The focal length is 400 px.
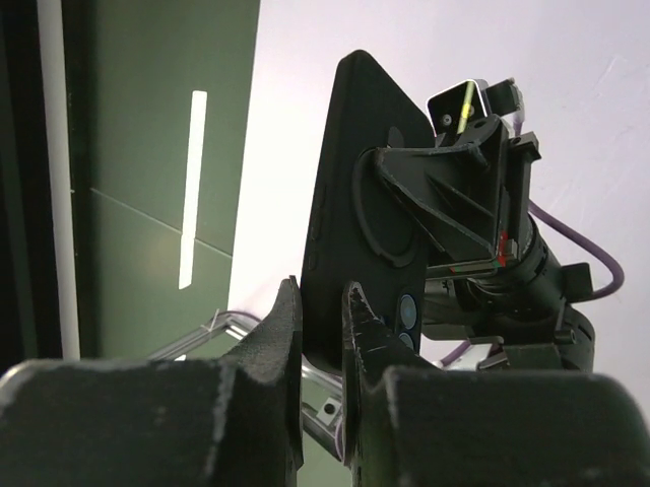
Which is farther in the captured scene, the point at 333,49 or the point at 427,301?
the point at 333,49

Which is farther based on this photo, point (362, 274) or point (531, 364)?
point (531, 364)

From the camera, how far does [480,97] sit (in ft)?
0.912

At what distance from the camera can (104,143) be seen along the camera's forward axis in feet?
4.954

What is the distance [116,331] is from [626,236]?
6.503 feet

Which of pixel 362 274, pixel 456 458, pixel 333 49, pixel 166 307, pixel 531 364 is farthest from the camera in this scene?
pixel 166 307

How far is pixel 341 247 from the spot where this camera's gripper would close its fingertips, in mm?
18

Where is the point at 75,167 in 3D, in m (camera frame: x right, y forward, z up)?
(-1.030, 1.594, 0.319)

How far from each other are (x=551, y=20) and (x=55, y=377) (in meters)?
0.675

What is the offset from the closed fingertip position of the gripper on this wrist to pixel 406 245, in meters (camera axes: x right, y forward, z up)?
(0.038, 0.041, 0.018)

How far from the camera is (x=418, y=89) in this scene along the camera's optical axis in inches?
25.23

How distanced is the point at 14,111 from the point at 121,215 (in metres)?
0.481

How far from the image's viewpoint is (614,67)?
513mm

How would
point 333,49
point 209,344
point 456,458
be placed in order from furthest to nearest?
point 209,344, point 333,49, point 456,458

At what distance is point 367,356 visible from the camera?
80 millimetres

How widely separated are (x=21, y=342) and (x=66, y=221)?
25.77 inches

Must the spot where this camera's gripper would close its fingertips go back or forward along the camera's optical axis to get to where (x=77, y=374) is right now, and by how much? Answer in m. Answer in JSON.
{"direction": "back", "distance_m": 0.115}

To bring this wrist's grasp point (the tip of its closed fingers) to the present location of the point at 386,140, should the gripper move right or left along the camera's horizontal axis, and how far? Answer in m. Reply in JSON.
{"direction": "right", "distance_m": 0.028}

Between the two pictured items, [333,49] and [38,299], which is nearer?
[333,49]

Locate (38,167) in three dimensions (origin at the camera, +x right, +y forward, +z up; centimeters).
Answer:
(-105.4, 141.8, 28.4)

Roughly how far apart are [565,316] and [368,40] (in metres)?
0.549

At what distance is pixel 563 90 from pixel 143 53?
1.249 metres

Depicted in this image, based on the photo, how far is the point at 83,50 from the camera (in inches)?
56.10

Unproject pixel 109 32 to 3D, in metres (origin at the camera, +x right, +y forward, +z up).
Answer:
(-0.748, 1.331, 0.725)

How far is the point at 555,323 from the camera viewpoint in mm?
286

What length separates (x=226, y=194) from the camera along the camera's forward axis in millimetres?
1274

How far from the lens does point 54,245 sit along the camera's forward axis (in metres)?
1.597
